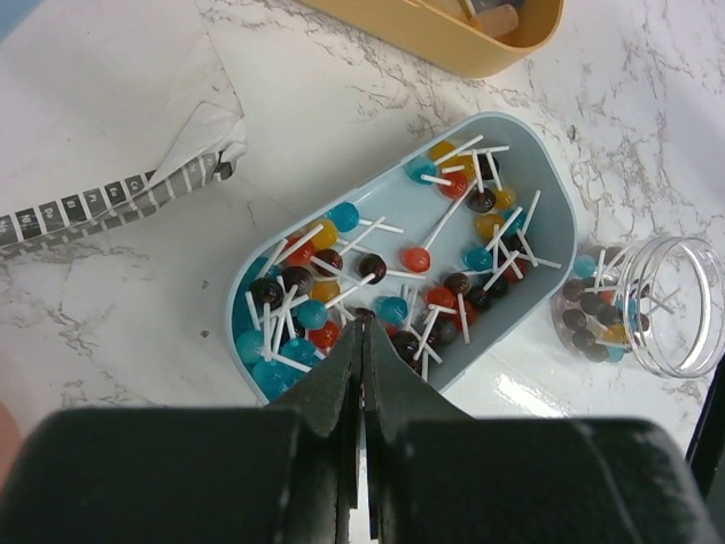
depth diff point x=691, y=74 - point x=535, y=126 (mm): 67
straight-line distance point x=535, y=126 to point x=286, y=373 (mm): 223
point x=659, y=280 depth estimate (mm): 336
